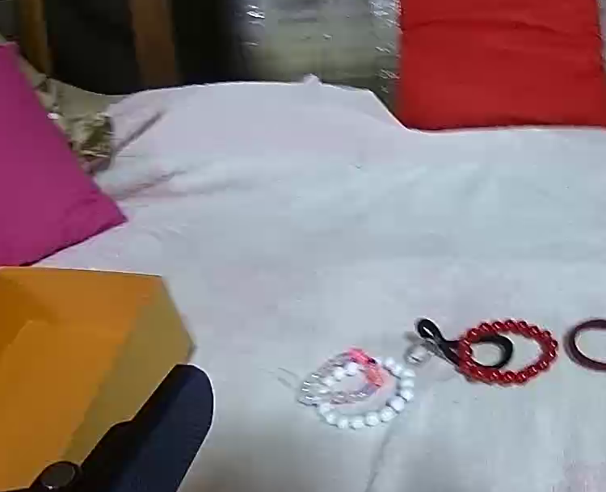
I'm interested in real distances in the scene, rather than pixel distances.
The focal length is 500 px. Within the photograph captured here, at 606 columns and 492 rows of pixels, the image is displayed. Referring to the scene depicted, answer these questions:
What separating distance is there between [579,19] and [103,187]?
2.925 ft

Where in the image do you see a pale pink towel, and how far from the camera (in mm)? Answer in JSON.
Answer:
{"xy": [421, 222], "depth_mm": 481}

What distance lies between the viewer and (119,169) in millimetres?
700

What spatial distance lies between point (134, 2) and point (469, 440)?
0.986 meters

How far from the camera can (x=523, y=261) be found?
394 mm

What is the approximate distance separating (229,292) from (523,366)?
0.819ft

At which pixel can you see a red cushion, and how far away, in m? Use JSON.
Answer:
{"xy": [502, 44], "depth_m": 0.794}

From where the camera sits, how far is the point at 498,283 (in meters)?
0.376

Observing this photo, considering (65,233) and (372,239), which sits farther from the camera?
(65,233)

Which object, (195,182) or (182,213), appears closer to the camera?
(182,213)

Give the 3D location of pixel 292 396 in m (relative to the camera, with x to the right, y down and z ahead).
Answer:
(-0.010, 0.098, 0.318)

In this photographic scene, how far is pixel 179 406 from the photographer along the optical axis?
101 mm

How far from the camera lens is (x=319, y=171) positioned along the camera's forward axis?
0.637 meters

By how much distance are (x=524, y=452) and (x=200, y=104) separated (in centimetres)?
65.7

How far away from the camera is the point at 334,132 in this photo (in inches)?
26.57

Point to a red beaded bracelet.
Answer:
(507, 351)

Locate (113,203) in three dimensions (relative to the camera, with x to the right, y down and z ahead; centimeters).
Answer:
(-25.6, -5.4, 63.0)

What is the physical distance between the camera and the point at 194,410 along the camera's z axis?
0.106 meters

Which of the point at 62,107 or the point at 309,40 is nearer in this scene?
the point at 62,107

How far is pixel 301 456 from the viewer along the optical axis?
0.276 metres
